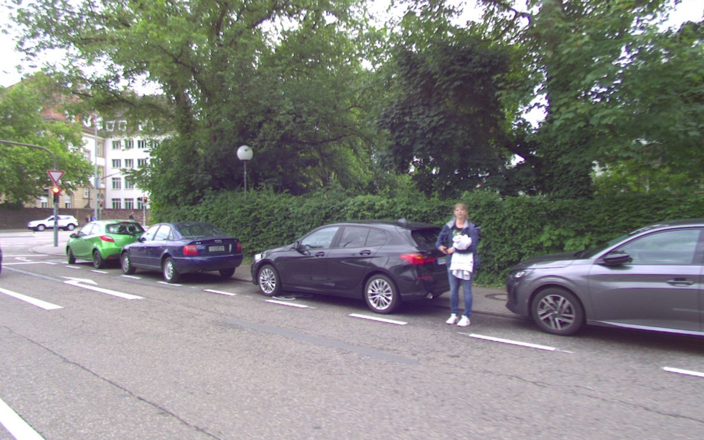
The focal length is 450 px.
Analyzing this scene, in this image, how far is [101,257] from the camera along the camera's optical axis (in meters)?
13.5

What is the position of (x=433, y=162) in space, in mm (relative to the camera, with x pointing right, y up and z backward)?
(2139, 1457, -11898)

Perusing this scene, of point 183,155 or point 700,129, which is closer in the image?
point 700,129

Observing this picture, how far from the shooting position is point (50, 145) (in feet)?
154

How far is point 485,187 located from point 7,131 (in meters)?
53.8

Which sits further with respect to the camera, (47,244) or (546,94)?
(47,244)

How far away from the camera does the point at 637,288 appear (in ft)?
17.7

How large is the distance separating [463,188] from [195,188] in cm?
1107

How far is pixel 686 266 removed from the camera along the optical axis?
5.11m

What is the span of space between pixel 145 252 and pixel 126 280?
811 millimetres

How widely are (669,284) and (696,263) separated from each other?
35 centimetres

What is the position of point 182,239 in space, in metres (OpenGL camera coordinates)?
(-3.96, -0.43, -10.51)

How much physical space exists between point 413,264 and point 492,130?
536cm

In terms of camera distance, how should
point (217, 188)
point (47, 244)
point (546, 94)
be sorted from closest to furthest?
point (546, 94) < point (217, 188) < point (47, 244)

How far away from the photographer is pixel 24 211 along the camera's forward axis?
49582mm

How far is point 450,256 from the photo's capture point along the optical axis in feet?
21.0

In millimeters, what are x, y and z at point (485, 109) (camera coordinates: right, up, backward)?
(3351, 2701, -11430)

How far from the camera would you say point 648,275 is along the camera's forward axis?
527 cm

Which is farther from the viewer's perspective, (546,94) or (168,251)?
(168,251)

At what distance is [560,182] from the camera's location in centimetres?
1070

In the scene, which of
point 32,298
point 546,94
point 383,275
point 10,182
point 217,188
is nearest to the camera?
point 383,275

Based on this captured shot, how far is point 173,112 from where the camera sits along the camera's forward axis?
765 inches

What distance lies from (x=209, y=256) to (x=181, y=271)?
673 millimetres
